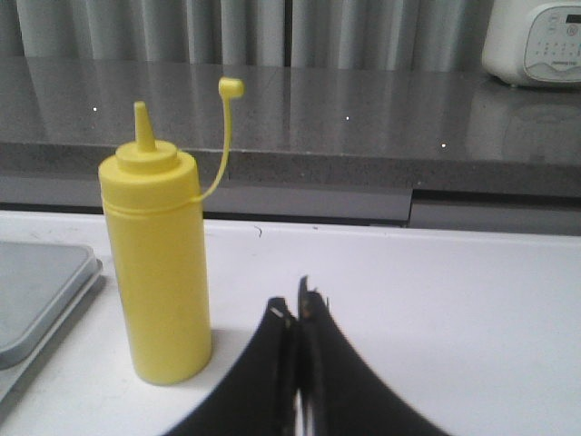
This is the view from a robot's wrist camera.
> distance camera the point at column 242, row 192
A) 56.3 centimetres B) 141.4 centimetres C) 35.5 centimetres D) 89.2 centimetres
A)
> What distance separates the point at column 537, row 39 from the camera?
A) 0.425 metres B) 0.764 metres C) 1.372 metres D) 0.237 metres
B)
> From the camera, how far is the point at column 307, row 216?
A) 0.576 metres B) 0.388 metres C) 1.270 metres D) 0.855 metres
A)
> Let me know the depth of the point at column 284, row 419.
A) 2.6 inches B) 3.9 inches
A)
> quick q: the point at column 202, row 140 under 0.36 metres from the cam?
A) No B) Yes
A)
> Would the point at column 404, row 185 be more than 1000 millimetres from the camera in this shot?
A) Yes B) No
B)
